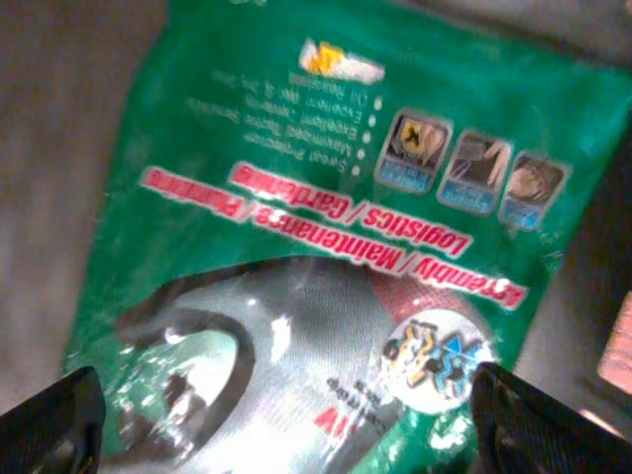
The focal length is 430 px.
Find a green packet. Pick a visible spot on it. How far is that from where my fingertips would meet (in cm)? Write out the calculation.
Where the fingertips would meet: pixel (284, 389), depth ≈ 9.5 cm
Green packet: pixel (365, 146), depth ≈ 11.5 cm
Ahead = object depth − fingertip depth = 11.5 − 9.5 = 2.0 cm
Right of the fingertips ≈ 2.1 cm
Down from the fingertips ≈ -5.8 cm
Straight-line distance = √(ahead² + right² + down²) = √(2.0² + 2.1² + (-5.8)²) = 6.5 cm
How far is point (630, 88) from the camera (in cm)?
10.9
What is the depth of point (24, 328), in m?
0.150
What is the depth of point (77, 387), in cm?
8.3
